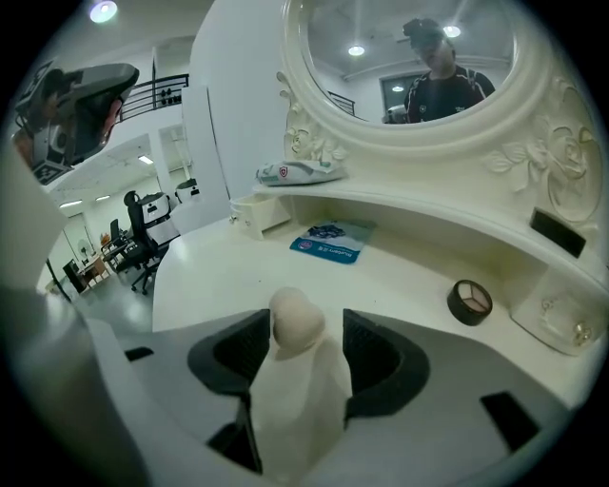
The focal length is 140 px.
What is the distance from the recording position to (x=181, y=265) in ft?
0.803

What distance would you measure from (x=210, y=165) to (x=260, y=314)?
1.570m

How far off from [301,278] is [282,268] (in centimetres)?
3.6

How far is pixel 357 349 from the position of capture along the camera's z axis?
2.62 inches

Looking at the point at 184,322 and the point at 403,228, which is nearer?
the point at 184,322

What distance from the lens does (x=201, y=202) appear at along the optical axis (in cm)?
120.7

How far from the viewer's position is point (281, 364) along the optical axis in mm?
98

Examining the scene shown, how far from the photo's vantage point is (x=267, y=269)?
0.681 feet

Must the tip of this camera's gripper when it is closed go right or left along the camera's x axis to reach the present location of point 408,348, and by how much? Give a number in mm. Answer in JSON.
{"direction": "right", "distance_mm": 47}

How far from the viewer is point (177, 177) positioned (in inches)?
111.52

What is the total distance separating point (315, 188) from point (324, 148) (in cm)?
15.3

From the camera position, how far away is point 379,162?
22.2 centimetres

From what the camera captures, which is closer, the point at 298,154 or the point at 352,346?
the point at 352,346

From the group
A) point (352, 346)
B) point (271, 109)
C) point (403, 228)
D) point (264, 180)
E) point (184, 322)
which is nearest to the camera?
point (352, 346)

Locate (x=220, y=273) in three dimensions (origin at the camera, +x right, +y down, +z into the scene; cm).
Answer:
(-13.7, 5.2, 21.2)

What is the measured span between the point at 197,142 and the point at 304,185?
4.840 ft

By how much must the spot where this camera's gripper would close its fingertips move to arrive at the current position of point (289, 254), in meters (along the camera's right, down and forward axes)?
(-0.017, -0.032, 0.127)

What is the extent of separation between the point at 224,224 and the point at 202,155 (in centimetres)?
121.7

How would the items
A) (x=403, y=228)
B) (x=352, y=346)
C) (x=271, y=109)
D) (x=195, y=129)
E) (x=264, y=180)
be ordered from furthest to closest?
1. (x=195, y=129)
2. (x=271, y=109)
3. (x=264, y=180)
4. (x=403, y=228)
5. (x=352, y=346)

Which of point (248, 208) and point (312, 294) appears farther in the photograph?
point (248, 208)

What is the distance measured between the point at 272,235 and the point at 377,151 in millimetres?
256

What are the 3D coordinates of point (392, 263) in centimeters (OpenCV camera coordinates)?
(12.3, 3.1, 18.0)

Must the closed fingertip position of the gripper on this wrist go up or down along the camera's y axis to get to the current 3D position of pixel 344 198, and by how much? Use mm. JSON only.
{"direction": "up", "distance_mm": 111}

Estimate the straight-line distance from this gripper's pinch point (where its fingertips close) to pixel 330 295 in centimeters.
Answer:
6.2

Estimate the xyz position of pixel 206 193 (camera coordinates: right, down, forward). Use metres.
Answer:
(-0.960, -0.472, 1.209)

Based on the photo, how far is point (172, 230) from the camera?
1696 mm

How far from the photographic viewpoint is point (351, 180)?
0.269m
